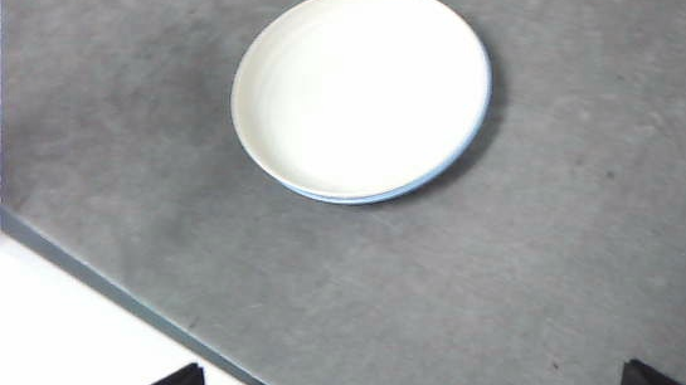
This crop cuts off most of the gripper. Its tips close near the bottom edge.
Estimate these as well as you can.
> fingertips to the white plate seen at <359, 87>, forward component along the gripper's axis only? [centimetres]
That'd be 38.9 cm.
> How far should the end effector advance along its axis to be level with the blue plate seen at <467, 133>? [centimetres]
About 31.8 cm.
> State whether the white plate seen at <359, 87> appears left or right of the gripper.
Left, that's it.
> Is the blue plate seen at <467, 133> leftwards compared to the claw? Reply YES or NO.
NO.
